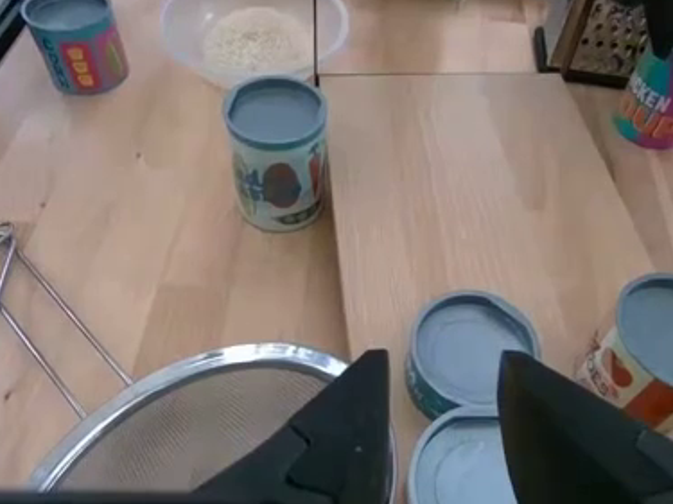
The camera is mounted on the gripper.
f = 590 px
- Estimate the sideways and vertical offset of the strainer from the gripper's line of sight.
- 113mm left, 117mm down.
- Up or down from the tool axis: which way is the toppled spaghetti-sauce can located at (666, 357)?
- Down.
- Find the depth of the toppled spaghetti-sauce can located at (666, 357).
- 278mm.
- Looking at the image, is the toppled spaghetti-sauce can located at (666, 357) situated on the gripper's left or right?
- Right.
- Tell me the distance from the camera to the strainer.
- 313mm.
